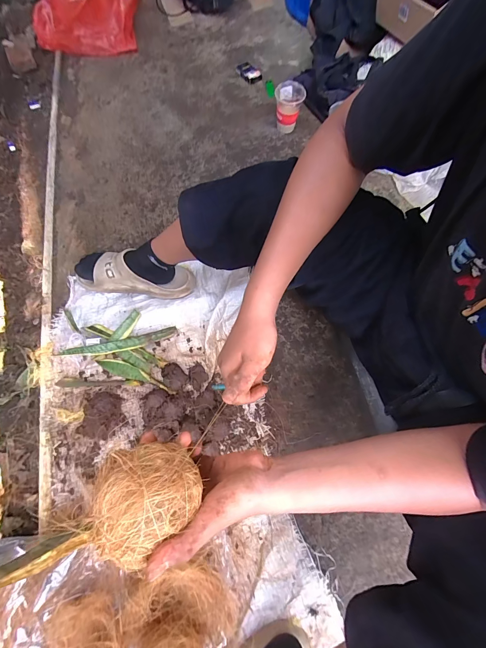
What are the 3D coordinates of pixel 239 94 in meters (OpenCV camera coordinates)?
(-0.014, -0.860, 1.121)

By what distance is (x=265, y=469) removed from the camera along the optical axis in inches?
11.50

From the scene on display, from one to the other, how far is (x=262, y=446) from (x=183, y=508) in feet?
1.389

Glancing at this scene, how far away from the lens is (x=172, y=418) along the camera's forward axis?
62.7cm

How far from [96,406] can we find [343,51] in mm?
1454

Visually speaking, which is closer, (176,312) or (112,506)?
(112,506)

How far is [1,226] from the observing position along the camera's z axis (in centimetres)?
83.5

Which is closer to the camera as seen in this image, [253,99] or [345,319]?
[345,319]

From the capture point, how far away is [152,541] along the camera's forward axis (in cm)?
22.0

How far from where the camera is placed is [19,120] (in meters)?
0.971

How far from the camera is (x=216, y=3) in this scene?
1.321 metres

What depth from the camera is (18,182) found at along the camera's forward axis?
2.935ft

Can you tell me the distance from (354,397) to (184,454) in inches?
20.28

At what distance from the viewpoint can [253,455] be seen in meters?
0.307

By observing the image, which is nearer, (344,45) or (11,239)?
(11,239)

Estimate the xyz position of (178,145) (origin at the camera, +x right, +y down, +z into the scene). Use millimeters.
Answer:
(-214, -598, 1002)

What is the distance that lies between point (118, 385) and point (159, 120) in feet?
3.015

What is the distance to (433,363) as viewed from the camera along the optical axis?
16.00 inches

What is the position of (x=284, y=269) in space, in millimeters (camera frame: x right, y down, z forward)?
(50, -65, 358)

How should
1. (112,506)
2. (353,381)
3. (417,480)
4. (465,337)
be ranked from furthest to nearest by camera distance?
(353,381) > (465,337) > (417,480) > (112,506)

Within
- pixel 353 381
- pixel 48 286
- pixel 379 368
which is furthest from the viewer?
pixel 48 286

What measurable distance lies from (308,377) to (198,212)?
1.434 ft

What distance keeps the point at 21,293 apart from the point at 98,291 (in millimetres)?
209
